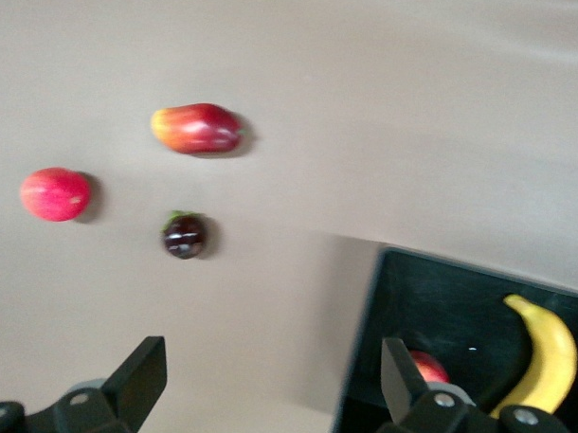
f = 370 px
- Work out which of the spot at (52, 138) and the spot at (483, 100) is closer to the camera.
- the spot at (483, 100)
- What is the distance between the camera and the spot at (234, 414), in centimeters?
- ~54.3 cm
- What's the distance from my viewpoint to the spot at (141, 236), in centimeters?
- ~54.5 cm
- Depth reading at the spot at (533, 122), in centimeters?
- ~44.3 cm
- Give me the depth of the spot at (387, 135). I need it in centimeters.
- ~47.4 cm
